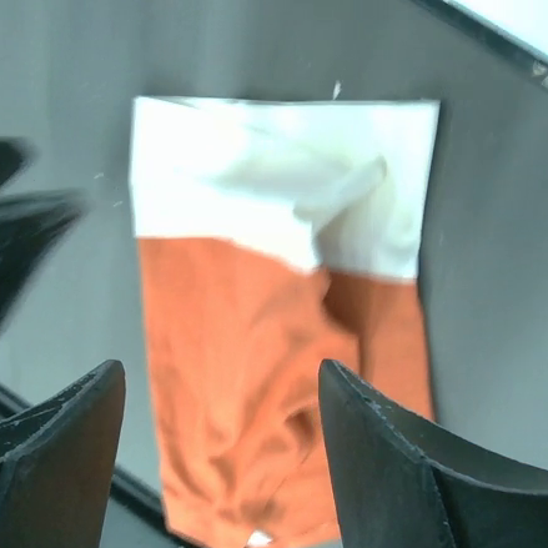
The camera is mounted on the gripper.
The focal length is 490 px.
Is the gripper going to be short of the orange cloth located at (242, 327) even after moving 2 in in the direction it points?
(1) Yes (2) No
1
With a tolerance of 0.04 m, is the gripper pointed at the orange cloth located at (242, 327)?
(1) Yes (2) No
2
